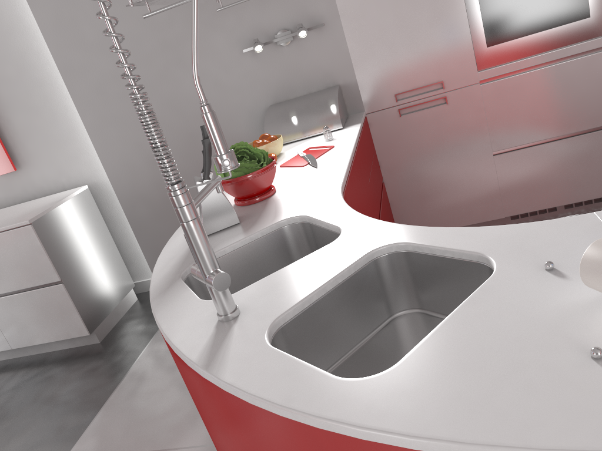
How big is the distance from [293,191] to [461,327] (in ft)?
3.54

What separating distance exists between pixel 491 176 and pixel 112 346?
7.97 feet

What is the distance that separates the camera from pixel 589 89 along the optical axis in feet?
8.51

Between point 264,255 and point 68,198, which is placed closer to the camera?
point 264,255

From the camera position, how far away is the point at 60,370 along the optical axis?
3089 mm

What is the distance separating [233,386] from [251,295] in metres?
0.32

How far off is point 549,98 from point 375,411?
2.41 meters

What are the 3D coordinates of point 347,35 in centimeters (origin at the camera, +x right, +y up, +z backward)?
(24, 98, -269)

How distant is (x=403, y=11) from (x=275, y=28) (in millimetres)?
661

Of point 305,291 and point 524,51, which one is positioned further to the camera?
point 524,51

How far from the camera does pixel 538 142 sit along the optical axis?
275cm

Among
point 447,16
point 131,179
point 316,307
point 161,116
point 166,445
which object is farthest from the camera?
point 131,179

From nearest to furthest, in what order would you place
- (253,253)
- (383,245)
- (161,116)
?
1. (383,245)
2. (253,253)
3. (161,116)

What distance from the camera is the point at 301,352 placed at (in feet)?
3.58

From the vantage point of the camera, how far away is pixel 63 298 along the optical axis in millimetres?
3113

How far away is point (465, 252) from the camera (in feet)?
3.50

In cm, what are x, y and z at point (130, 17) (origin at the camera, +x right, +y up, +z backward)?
(-93, 114, -284)

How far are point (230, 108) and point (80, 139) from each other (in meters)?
1.16

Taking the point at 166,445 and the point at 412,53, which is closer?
the point at 166,445

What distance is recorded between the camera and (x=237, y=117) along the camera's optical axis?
2.96 meters

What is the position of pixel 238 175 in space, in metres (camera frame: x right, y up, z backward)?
(-0.21, 0.17, -1.79)

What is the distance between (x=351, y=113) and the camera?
9.33 feet

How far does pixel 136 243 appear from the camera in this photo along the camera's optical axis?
3683 mm
